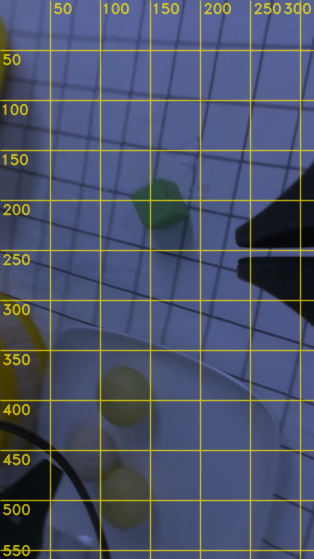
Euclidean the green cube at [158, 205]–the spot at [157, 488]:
280 mm
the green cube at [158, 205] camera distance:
334 mm
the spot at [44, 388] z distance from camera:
422 mm
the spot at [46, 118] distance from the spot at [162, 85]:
128 mm
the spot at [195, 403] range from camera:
375 mm
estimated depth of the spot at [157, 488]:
399 mm
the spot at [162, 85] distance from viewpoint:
359 mm
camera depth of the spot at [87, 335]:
398 mm
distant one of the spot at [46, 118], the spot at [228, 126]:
the spot at [46, 118]
